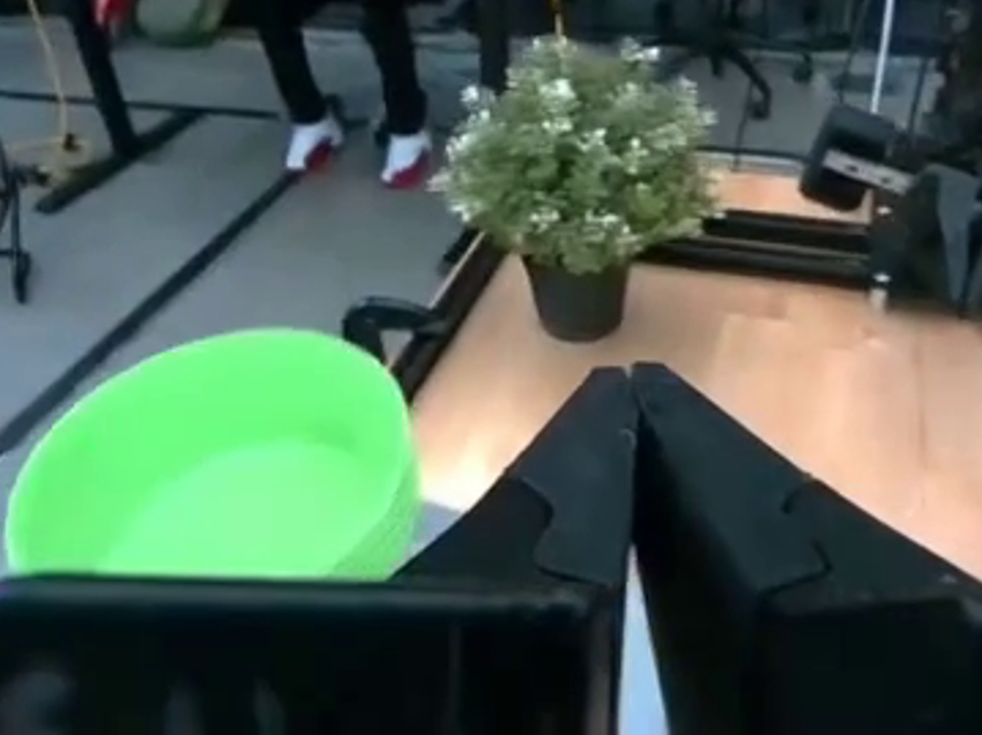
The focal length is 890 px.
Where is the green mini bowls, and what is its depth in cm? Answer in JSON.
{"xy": [220, 468], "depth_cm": 31.2}
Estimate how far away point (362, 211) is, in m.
2.512
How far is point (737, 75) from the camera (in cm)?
302.3
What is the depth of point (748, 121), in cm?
271.4
